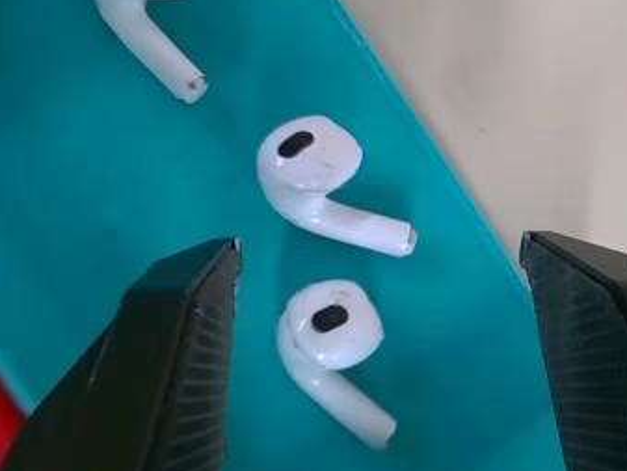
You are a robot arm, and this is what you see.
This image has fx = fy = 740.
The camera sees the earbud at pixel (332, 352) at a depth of 15.2 centimeters.
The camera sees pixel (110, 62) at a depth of 17.2 centimeters.
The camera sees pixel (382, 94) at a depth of 17.1 centimeters.
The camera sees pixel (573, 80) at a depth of 18.1 centimeters.
